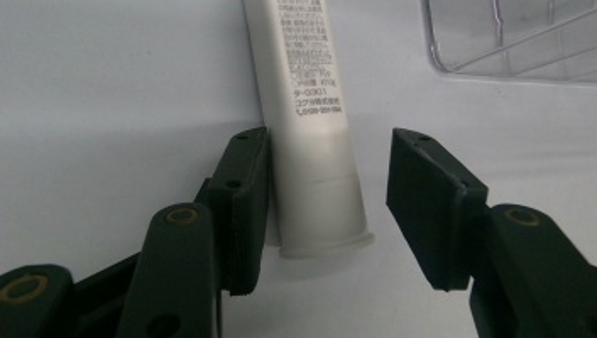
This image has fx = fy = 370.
Tell me the distance from the camera to the tube seen at (305, 97). Answer in a sentence. It's 4.0 inches away.
Let me check the distance from the tube seen at (305, 97) to the surface at (279, 34). Tell me briefly. Roughly 0.7 inches.
depth of the box seen at (530, 16)
Answer in a sentence. Its depth is about 6.8 inches.
What's the camera-distance offset of the surface at (543, 196) beyond the surface at (279, 34)? Tell me briefly. 2.6 inches more distance.
